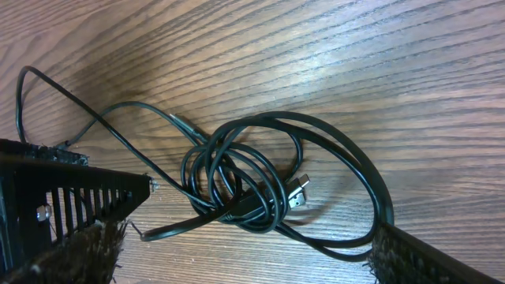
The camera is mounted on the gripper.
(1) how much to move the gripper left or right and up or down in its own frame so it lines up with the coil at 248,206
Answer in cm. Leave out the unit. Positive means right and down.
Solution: (-0.1, 5.9)
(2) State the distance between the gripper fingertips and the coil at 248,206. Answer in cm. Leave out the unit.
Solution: 10.8
